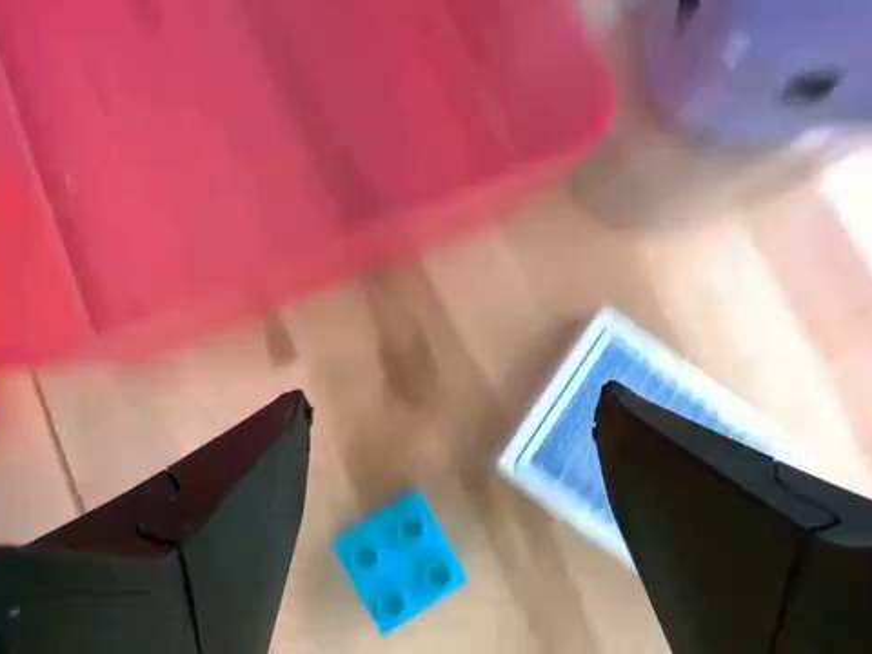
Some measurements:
Which side edge of the image is the small blue brick @ 398,562 not nearer to than the blue card @ 573,438, left or right?
Answer: right
In a right-to-left scan of the image, is the blue card @ 573,438 met before or after the midpoint?
Answer: before
Treating the picture as a map oriented with north at the top, which is further south: the blue card @ 573,438 or the small blue brick @ 398,562?
Answer: the small blue brick
